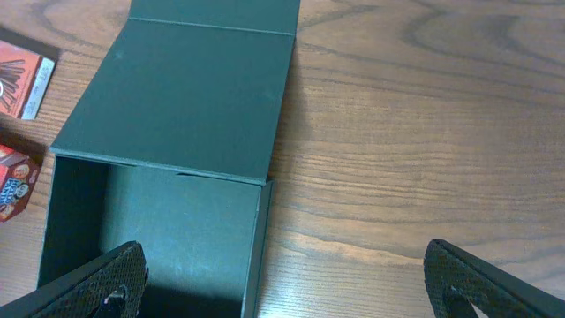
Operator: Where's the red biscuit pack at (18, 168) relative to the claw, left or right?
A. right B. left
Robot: B
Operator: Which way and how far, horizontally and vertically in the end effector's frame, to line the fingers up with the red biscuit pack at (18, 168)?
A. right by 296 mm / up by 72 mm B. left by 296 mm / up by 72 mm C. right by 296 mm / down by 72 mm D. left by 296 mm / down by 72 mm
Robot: D
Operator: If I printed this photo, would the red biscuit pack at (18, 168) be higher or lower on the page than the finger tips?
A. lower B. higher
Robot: B
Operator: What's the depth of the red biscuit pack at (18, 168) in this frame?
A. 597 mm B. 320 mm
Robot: B
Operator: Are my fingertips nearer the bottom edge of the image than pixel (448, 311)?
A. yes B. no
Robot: B
